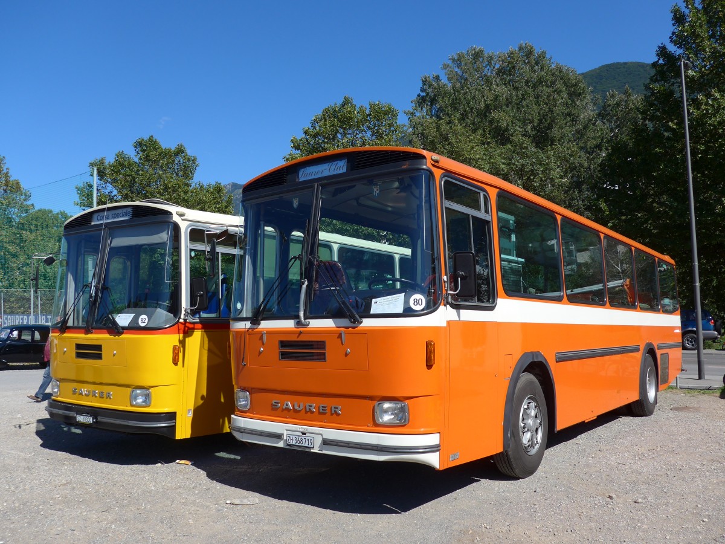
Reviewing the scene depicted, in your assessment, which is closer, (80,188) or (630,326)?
(630,326)

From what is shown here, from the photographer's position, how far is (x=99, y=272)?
304 inches

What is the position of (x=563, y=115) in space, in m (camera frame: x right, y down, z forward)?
(14.20, -11.08, 45.56)

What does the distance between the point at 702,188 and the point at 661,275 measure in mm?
11982

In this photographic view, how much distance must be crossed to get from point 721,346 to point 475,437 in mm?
31134

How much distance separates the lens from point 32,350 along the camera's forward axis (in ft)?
75.9

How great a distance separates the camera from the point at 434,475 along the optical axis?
6785mm

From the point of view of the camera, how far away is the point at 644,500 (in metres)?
5.75

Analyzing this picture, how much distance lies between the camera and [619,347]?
9578mm

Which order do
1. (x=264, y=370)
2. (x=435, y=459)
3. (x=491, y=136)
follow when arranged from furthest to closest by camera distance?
(x=491, y=136) → (x=264, y=370) → (x=435, y=459)

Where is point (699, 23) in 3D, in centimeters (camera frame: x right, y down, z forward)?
(1233, -908, 2359)

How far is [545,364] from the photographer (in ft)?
22.8

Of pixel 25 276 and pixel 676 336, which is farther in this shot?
pixel 25 276

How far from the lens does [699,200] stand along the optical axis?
23.0m

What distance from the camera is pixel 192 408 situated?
7.30 metres

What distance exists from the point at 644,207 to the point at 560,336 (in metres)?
20.4

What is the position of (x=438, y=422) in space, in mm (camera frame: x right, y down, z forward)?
(607, 1207, 5160)

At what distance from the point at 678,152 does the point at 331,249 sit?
2190 centimetres

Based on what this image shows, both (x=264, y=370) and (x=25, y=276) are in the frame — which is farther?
(x=25, y=276)

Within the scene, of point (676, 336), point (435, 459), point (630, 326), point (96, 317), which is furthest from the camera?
point (676, 336)

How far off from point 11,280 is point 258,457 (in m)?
30.1

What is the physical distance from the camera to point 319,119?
2412 cm

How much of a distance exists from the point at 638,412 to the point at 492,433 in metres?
6.09
